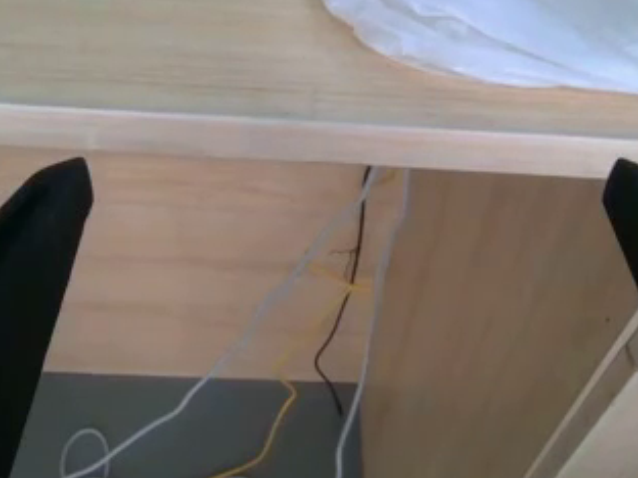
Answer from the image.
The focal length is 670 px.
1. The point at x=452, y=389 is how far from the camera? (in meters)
0.670
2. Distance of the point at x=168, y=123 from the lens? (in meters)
0.233
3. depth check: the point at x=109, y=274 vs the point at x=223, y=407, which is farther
point at x=223, y=407
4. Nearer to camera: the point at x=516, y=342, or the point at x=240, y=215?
point at x=516, y=342
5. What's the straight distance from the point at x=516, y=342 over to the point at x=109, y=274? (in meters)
0.671
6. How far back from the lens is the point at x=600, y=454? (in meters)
0.434
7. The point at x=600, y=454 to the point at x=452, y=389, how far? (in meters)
0.240
